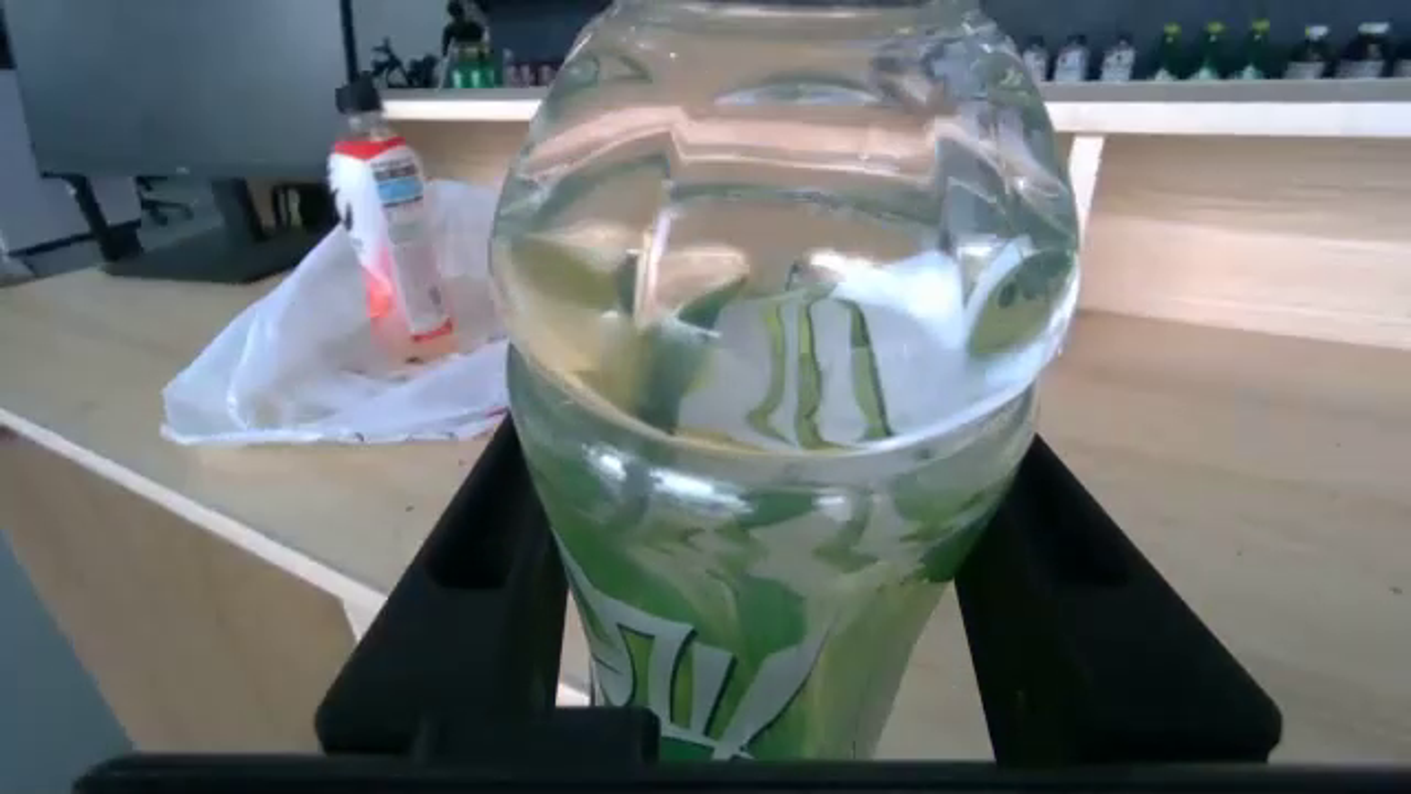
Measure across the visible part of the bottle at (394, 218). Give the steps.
Actual span ≈ 5.8 cm
Endpoints: (348, 231), (427, 209)
Span in the image = √((427 − 348)² + (231 − 209)²) = 82 px
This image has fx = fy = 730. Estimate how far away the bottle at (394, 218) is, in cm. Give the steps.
Distance from the camera = focal length × actual span / span in the image = 730 × 5.8 / 82 = 51.6 cm
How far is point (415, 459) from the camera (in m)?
0.445
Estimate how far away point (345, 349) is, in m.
0.583
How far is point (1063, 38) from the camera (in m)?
1.713
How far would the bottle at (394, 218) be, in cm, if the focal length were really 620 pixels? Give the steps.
Distance from the camera = focal length × actual span / span in the image = 620 × 5.8 / 82 = 43.9 cm
